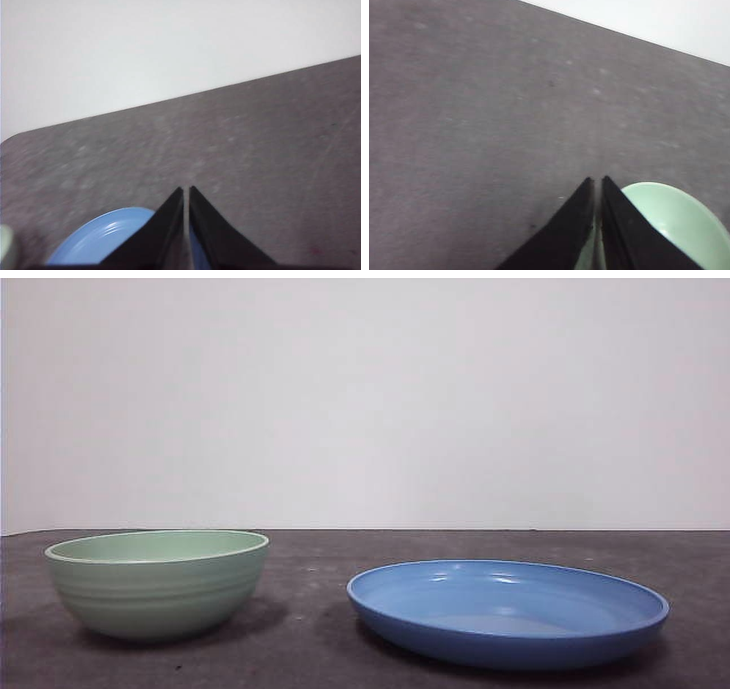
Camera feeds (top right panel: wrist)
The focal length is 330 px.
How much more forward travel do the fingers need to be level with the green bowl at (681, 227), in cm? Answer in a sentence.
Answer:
Depth-wise, along the approach, the green bowl at (681, 227) lies in front of the fingers by 18.1cm.
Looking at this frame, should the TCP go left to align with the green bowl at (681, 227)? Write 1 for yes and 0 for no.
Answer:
0
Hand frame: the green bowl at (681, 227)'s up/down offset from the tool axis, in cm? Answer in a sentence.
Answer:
The tool-frame vertical offset from the gripper line to the green bowl at (681, 227) comes out to 17.2cm down.
